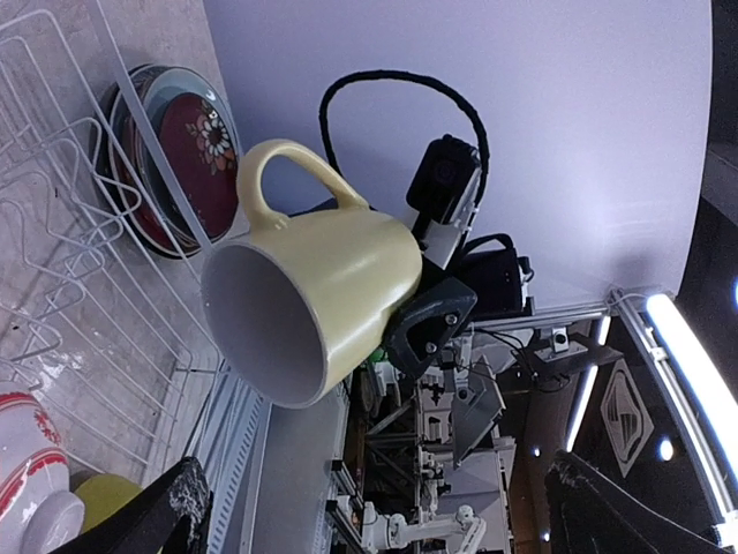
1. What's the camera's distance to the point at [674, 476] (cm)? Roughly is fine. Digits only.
235
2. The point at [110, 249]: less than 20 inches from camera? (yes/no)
Yes.
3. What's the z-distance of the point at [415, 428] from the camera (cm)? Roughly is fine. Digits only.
343
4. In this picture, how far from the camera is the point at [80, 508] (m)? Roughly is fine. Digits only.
0.14
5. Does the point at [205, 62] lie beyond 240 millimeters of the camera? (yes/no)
Yes.
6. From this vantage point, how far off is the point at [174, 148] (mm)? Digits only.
357
